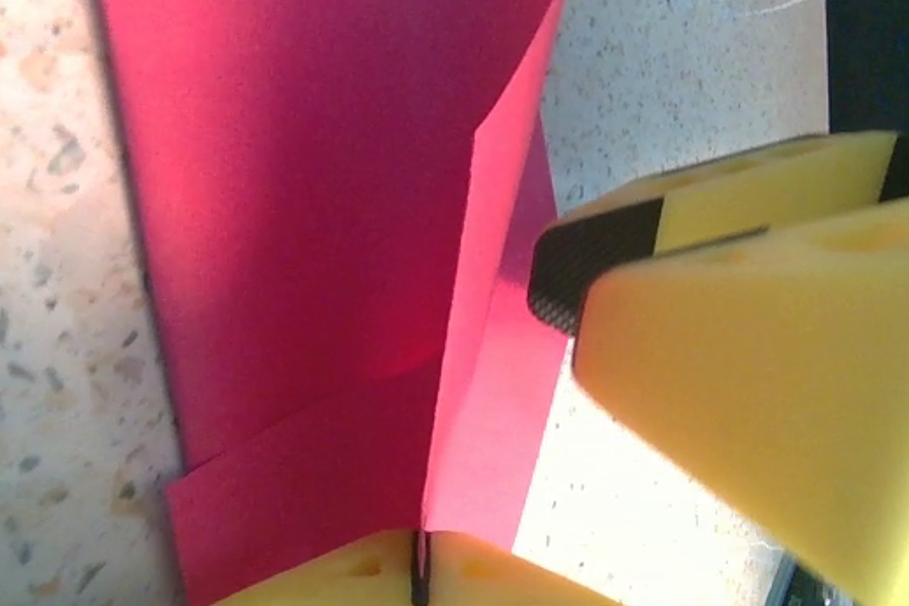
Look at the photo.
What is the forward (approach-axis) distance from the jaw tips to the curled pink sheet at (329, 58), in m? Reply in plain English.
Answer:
Projected onto the approach axis, the distance from the fingertips to the curled pink sheet at (329, 58) comes to 0.037 meters.
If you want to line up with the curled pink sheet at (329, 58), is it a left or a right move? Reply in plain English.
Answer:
The side of the gripper that the curled pink sheet at (329, 58) is on is the left.
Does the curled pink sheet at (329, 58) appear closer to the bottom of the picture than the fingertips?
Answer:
No.
